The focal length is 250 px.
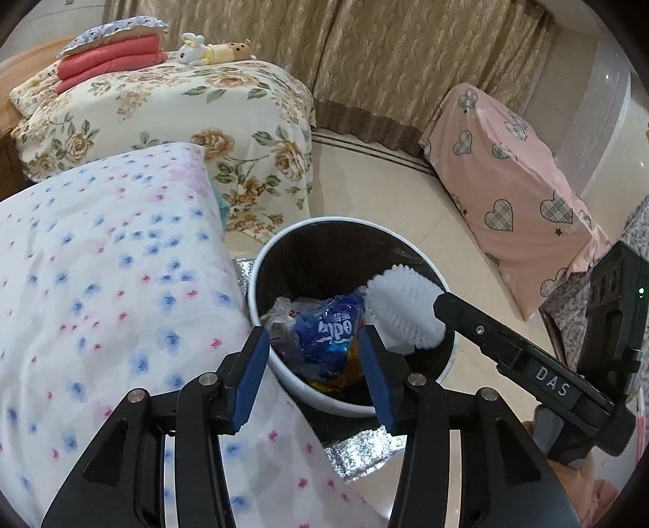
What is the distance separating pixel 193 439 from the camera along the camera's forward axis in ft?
0.16

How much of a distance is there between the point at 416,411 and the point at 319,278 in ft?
0.83

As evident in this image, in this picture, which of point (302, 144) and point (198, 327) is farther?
point (302, 144)

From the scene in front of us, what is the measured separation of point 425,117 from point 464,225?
93.2cm

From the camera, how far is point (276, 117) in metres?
0.66

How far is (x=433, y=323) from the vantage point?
203 millimetres

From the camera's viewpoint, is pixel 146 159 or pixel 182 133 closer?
pixel 146 159

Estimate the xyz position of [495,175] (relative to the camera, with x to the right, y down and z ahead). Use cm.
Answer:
(96.0, -49.1, 111.8)

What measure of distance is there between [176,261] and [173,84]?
81.8cm

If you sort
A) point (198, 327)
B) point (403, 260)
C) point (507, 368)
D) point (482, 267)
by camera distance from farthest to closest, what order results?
point (482, 267)
point (403, 260)
point (198, 327)
point (507, 368)

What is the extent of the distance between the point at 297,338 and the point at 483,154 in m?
1.56

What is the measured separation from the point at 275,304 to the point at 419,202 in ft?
4.45

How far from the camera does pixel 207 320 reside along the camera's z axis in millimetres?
141

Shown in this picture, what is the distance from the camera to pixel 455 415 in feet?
0.20

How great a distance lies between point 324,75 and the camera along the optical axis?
1.40 metres

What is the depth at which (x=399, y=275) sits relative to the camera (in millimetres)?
228

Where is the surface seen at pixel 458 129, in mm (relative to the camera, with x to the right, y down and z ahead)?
(918, -907, 1373)

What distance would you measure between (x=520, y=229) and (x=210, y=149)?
141.2cm

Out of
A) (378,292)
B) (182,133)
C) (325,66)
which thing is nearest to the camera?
(378,292)

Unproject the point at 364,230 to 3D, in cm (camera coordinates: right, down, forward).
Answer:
(4.6, -3.8, 28.2)

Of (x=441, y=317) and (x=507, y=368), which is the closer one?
(x=507, y=368)

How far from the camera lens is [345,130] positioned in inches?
69.37

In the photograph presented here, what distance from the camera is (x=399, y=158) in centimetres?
177.8
